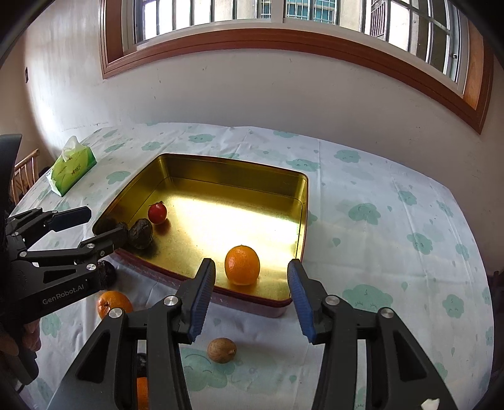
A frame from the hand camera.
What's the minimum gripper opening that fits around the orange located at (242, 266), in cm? 3.4 cm.
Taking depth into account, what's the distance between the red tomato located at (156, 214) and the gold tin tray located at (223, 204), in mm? 95 mm.
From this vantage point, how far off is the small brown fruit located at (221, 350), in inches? 5.2 in.
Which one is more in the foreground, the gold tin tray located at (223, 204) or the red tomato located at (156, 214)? The red tomato.
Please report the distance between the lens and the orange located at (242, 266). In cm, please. 17.9 cm.
